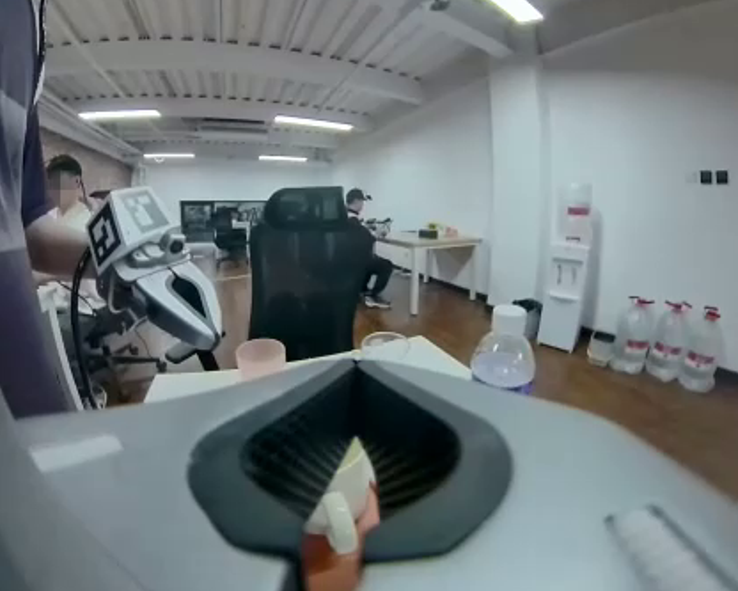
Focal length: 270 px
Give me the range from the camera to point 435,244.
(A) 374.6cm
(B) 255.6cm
B
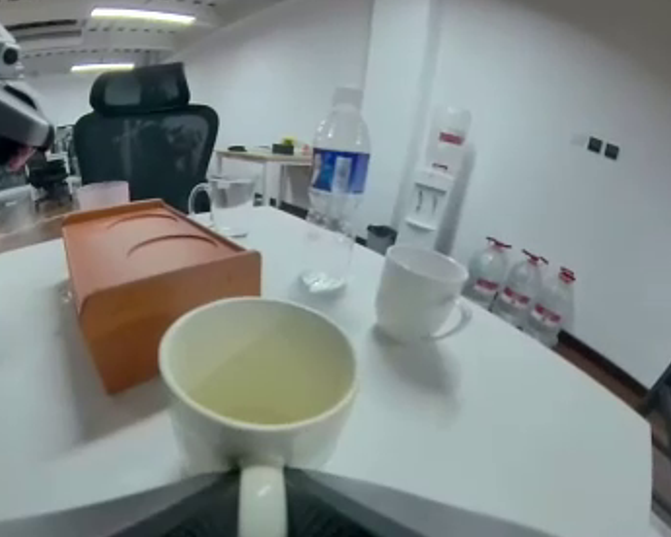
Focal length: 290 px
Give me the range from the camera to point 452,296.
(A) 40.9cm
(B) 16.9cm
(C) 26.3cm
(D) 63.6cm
C
